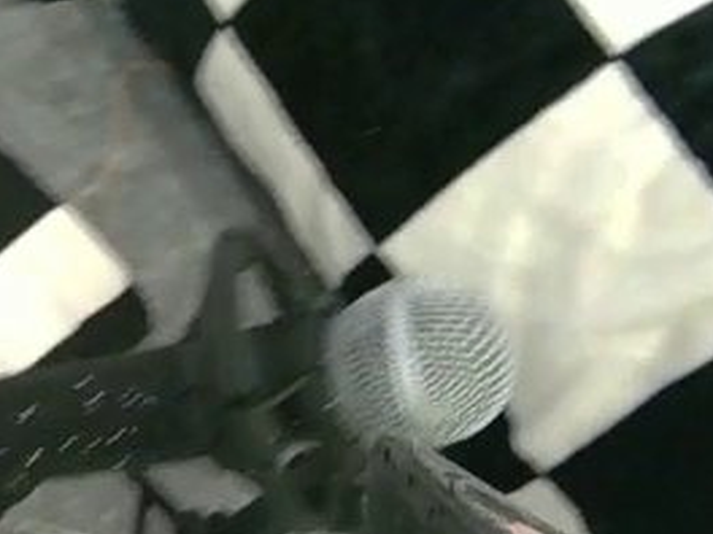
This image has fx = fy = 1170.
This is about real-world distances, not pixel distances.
The distance of pixel <147, 71> from pixel <622, 376> is about 34.7 cm.
The camera sees pixel <379, 387> at a depth of 33.7 cm.
The direct distance between pixel <530, 9> and pixel <511, 114> works out to 5.0 cm.
How much farther pixel <147, 71> is than pixel <622, 376> from the camera: 15.1 cm.
The distance from the camera to pixel <395, 36> is 61.3 cm.
Pixel <317, 492> lies at a distance from pixel <379, 387> of about 3.7 cm.
The depth of pixel <511, 114> is 59.7 cm.
